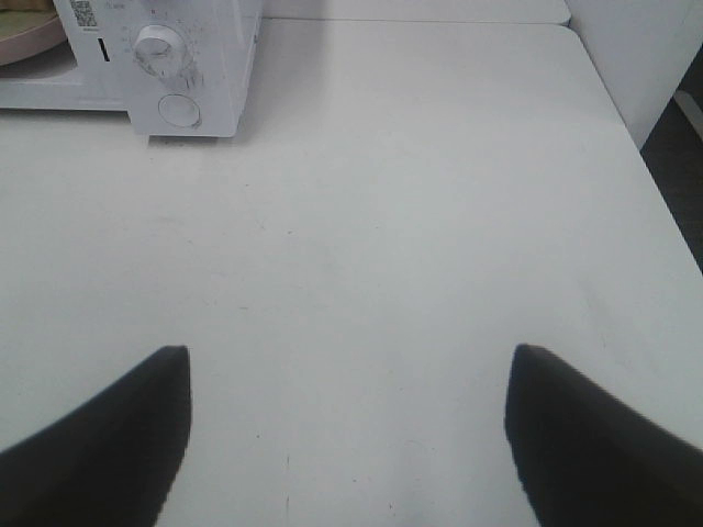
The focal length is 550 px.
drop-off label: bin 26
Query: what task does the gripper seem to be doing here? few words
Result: Unclear, the gripper looks empty
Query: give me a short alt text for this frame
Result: Two dark gripper fingers over a mostly bare white surface, with a white panel with a round knob at the top left.
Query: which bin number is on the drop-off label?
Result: The label says bin 26.
Query: Report the point-to-point distance between the surface at (8, 286) and the control panel at pixel (181, 67).
Result: ~21.3 cm
Query: Estimate depth: the control panel at pixel (181, 67).
Result: ~44.1 cm
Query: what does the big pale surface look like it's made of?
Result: It looks like smooth white-painted or laminated board with some scuffs.
